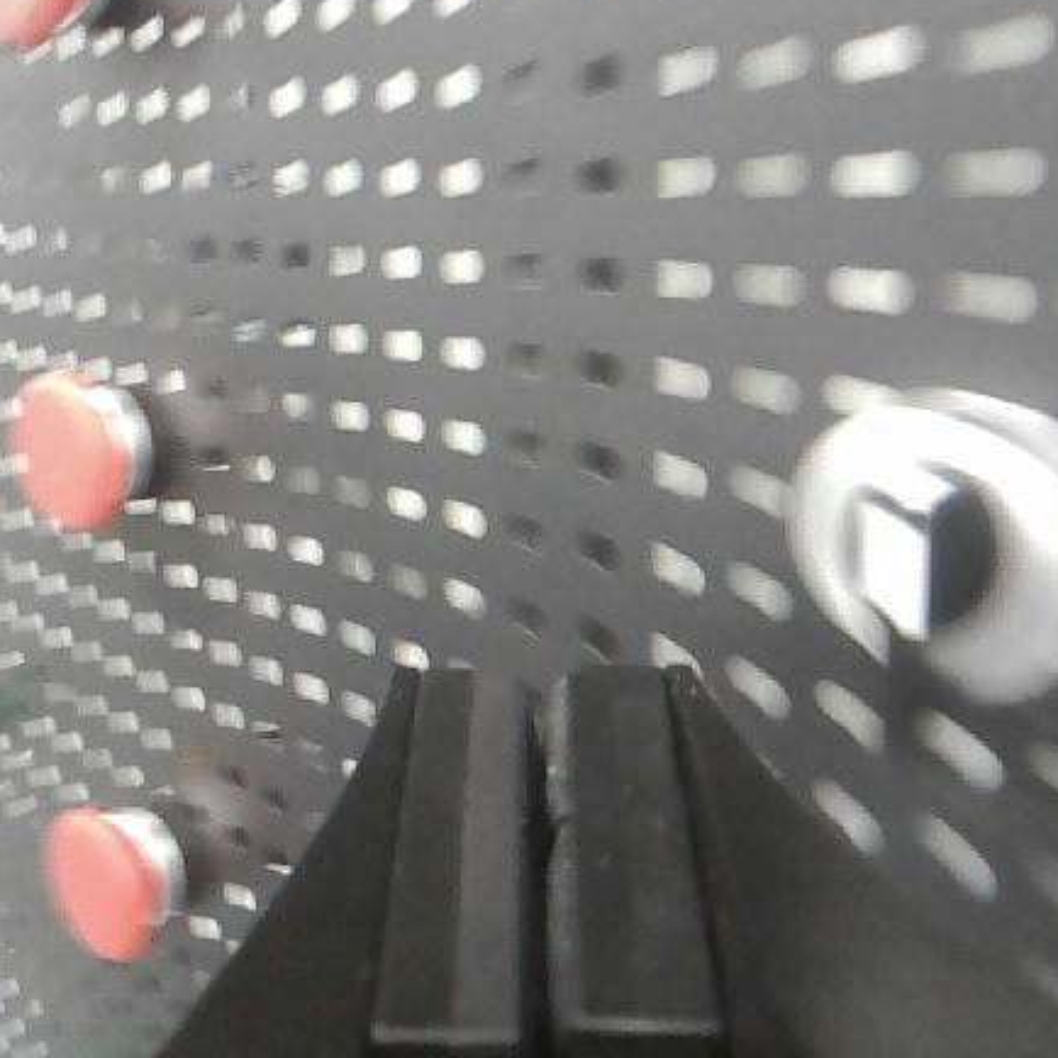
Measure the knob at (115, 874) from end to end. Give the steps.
Actual size ~ 3.6 cm
Edge pixels: (115, 810), (115, 961)
Size in pixels = 961 - 810 = 151 px
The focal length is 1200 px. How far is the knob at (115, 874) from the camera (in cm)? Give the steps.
Depth = focal length * actual size / size in pixels = 1200 * 3.6 / 151 = 28.6 cm
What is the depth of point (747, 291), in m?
0.18
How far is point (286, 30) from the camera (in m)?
0.23
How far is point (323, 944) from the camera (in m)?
0.07
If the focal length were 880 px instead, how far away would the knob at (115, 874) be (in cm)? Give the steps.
Depth = focal length * actual size / size in pixels = 880 * 3.6 / 151 = 21.0 cm
